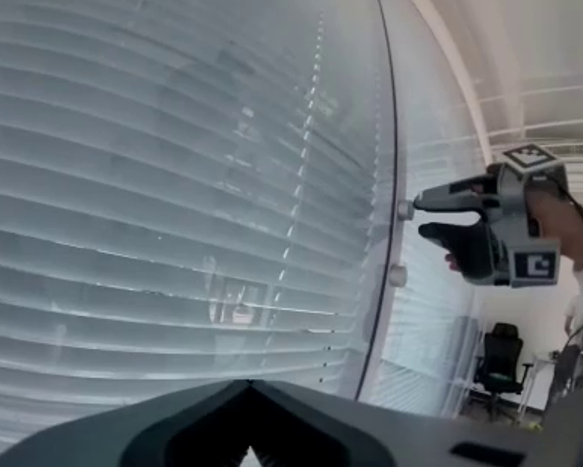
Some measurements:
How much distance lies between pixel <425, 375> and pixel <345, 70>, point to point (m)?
They're about 0.769 m apart.
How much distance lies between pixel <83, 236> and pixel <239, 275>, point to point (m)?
They're about 0.126 m apart.
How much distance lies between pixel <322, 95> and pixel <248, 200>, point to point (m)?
They're about 0.185 m apart.
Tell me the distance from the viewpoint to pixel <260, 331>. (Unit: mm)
Around 204 mm.
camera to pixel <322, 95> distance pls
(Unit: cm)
27.9 cm or so.
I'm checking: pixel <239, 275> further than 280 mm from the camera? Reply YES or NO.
NO
